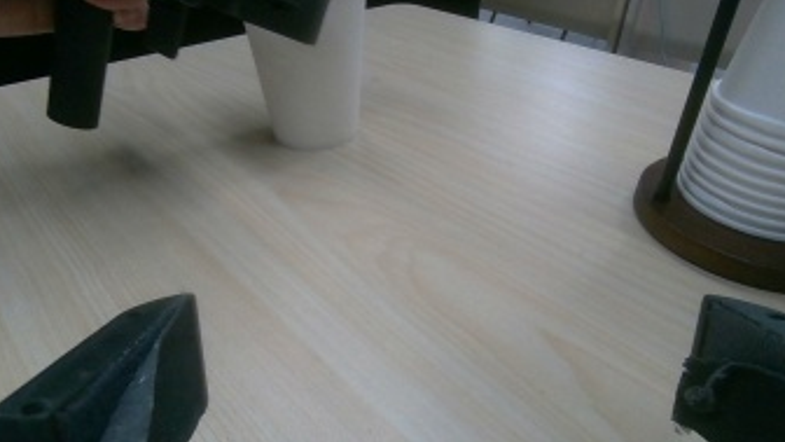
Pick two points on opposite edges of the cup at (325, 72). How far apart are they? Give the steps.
Actual span ≈ 5.9 cm
Edge pixels: (262, 90), (361, 63)
Apparent span = sqrt((361 - 262)^2 + (90 - 63)^2) = 103 px
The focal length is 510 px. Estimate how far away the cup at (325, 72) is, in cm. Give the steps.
Depth = focal length * actual span / apparent span = 510 * 5.9 / 103 = 29.2 cm
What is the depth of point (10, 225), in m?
0.246
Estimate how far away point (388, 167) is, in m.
0.292
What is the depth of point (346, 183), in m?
0.276
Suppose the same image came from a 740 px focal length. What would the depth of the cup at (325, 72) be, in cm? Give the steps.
Depth = focal length * actual span / apparent span = 740 * 5.9 / 103 = 42.4 cm
